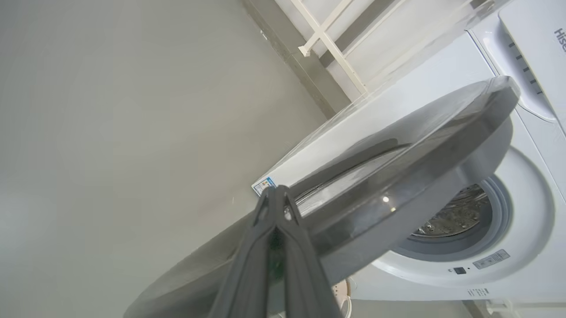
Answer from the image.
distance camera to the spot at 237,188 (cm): 84
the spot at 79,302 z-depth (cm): 44
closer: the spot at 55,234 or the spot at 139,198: spot at 55,234
